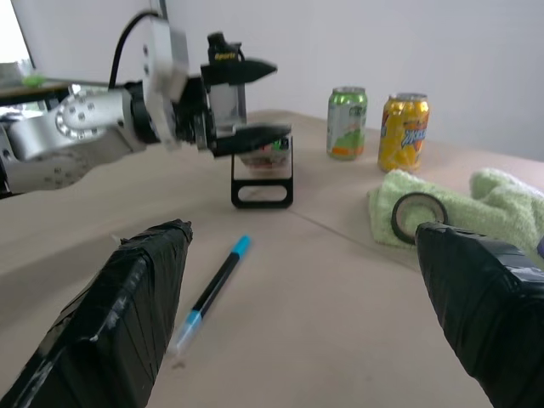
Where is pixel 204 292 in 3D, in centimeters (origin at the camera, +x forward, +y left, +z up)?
(27.8, 5.3, -7.4)

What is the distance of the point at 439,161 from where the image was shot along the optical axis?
525 mm

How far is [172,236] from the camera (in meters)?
0.090

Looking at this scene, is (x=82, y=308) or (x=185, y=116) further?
(x=185, y=116)

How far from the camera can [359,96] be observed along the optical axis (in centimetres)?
49.7

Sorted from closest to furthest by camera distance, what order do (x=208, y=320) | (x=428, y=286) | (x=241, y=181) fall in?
(x=428, y=286) → (x=208, y=320) → (x=241, y=181)

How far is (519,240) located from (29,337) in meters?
0.407

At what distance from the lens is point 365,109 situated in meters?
0.508

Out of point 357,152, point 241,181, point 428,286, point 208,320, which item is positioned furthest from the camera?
point 357,152

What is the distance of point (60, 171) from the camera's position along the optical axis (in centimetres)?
29.8

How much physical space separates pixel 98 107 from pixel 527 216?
39.0 centimetres

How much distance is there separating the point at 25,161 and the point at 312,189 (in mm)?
322

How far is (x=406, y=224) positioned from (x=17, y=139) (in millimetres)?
359

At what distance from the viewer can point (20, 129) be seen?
0.278m

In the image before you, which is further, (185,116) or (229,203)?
(229,203)

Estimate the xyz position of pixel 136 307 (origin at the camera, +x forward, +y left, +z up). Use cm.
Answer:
(6.3, 2.5, -1.9)

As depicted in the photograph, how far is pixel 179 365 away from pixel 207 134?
19.5 centimetres

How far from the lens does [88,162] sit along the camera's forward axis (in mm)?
308

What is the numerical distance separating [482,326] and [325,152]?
0.540 meters

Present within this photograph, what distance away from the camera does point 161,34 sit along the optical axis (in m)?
0.240

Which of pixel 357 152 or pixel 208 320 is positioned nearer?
pixel 208 320

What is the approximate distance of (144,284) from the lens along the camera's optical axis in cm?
6.7

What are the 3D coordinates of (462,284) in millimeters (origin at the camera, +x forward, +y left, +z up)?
(74, -43, -18)
